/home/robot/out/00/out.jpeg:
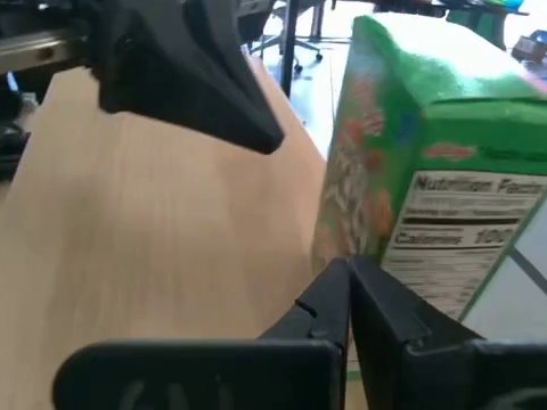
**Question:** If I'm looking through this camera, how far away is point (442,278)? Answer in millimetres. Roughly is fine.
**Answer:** approx. 105 mm

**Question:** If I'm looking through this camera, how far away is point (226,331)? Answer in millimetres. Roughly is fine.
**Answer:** approx. 166 mm

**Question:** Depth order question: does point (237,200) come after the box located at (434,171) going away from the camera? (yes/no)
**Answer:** yes

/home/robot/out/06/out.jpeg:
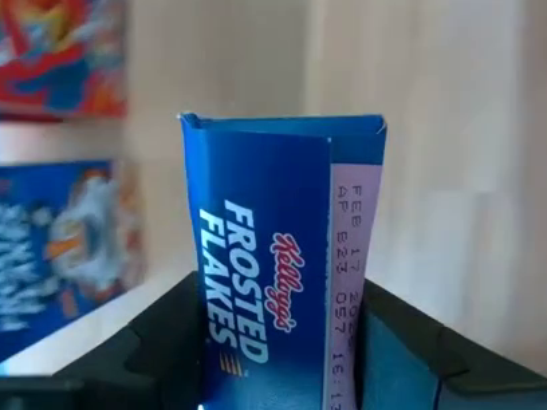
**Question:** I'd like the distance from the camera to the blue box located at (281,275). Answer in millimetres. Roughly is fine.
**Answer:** approx. 79 mm

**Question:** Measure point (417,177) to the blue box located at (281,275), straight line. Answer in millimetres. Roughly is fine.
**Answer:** approx. 287 mm

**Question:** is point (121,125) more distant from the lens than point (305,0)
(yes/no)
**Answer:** no

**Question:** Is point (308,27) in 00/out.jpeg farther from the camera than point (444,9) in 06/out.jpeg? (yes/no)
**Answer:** yes

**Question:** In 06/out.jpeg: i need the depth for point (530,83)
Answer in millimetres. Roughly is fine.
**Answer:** approx. 317 mm

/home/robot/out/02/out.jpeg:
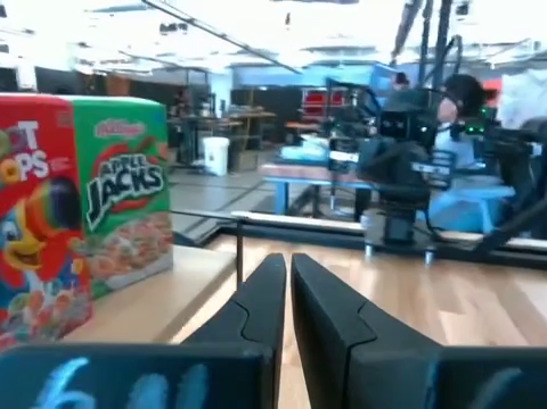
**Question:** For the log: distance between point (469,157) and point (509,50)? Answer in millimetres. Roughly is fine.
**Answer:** approx. 3438 mm

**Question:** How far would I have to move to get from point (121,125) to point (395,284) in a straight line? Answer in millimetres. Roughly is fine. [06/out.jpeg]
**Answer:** approx. 244 mm

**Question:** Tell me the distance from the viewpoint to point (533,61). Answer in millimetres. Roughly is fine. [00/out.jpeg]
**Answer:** approx. 3560 mm

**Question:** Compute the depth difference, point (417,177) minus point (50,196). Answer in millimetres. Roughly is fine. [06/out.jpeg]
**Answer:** approx. 171 mm

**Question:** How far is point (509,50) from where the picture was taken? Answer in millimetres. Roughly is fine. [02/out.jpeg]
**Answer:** approx. 4366 mm

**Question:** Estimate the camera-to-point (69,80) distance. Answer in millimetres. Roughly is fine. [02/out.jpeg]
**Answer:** approx. 4337 mm

